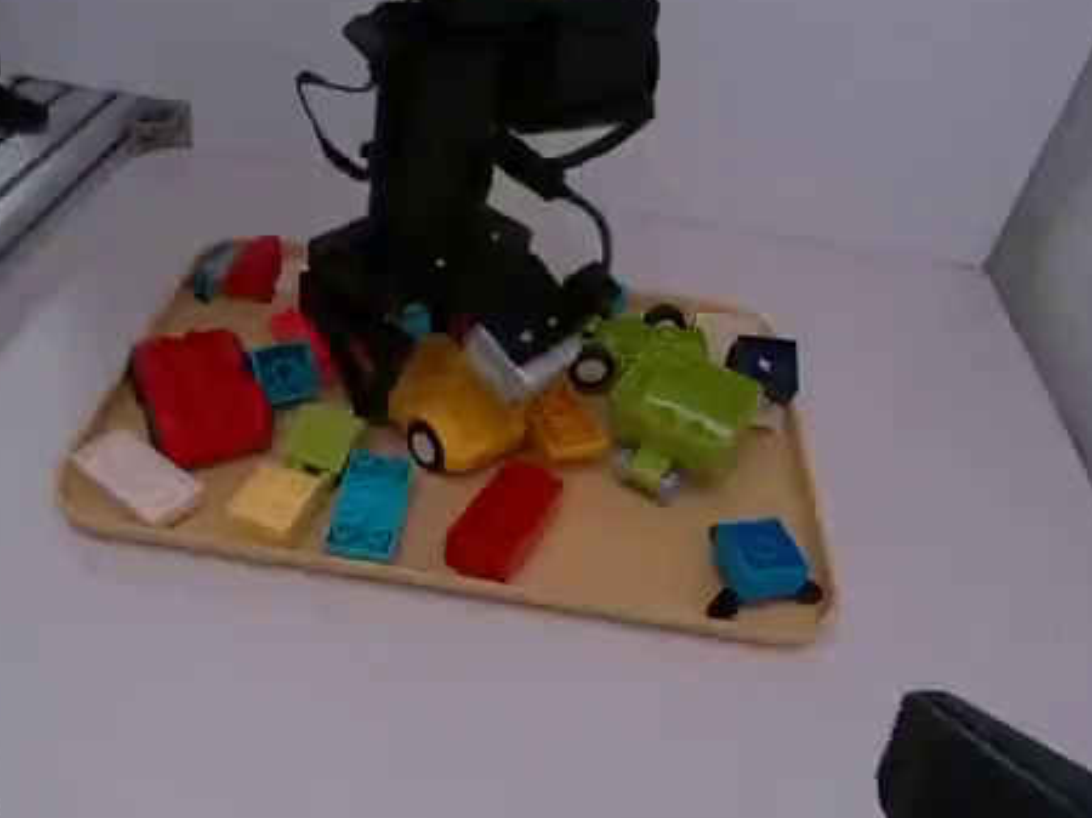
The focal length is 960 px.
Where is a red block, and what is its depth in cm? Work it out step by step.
Pixel: (505, 523)
Edges: (474, 500), (535, 545)
Size in the image = sqrt((535 - 474)**2 + (545 - 500)**2) = 76 px
Real size ~ 3.5 cm
Distance = focal length * real size / size in the image = 960 * 3.5 / 76 = 44.2 cm
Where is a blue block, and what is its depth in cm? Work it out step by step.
Pixel: (374, 486)
Edges: (338, 500), (404, 513)
Size in the image = sqrt((404 - 338)**2 + (513 - 500)**2) = 67 px
Real size ~ 3.2 cm
Distance = focal length * real size / size in the image = 960 * 3.2 / 67 = 45.9 cm
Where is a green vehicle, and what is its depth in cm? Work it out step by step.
Pixel: (683, 409)
Edges: (612, 393), (731, 453)
Size in the image = sqrt((731 - 612)**2 + (453 - 393)**2) = 133 px
Real size ~ 6.7 cm
Distance = focal length * real size / size in the image = 960 * 6.7 / 133 = 48.4 cm
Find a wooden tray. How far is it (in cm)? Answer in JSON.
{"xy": [624, 559], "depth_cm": 46.3}
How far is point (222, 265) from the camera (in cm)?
60.9
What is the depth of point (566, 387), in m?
0.530
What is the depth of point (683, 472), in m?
0.511
